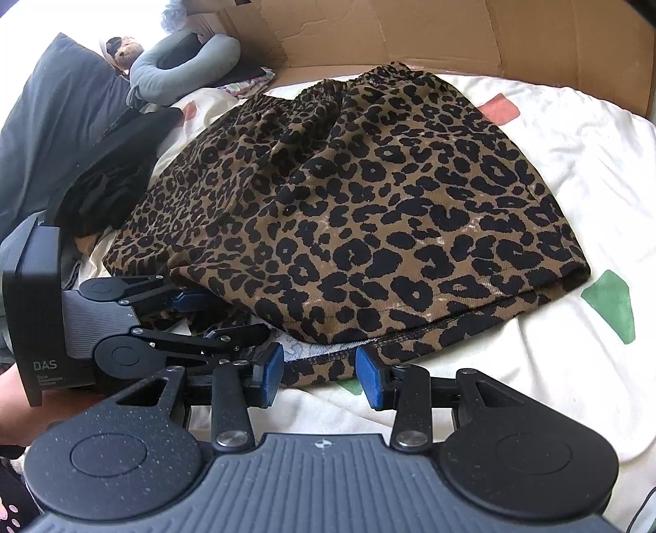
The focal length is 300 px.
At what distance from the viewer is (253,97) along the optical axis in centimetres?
43.6

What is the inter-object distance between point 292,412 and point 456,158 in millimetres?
238

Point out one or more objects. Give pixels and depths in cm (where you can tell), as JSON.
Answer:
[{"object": "dark pillow", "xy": [53, 102]}, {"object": "grey neck pillow", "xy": [180, 61], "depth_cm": 54.2}, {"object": "leopard-print garment", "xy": [369, 204], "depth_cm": 24.3}, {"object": "white patterned sheet", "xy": [574, 389]}, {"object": "flattened cardboard sheet", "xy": [410, 32], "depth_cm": 35.7}]

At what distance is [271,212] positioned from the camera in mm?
273

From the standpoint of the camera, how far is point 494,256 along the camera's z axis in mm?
181

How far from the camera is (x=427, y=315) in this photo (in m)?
0.176

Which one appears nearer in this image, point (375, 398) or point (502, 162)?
point (375, 398)

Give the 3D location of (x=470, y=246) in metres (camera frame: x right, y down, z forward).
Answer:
(0.101, -0.020, 0.192)

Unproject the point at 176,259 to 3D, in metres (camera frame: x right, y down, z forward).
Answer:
(-0.141, -0.015, 0.265)

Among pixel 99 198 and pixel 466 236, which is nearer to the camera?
pixel 466 236

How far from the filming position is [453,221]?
0.676 ft

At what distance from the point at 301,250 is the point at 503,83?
0.327m

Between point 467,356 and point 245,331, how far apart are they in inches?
5.77

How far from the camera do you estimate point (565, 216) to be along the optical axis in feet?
0.570

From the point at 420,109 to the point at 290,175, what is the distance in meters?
0.160

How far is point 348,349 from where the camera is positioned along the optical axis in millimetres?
184

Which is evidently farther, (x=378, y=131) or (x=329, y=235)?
(x=378, y=131)

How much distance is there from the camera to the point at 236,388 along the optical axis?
0.075 meters
